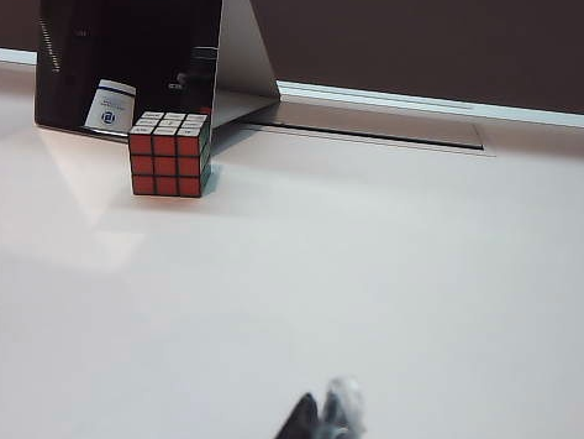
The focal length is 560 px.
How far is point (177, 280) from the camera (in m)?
0.393
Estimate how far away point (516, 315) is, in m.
0.400
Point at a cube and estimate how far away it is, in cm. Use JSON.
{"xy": [168, 141], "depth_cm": 47.8}
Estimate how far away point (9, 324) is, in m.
0.337
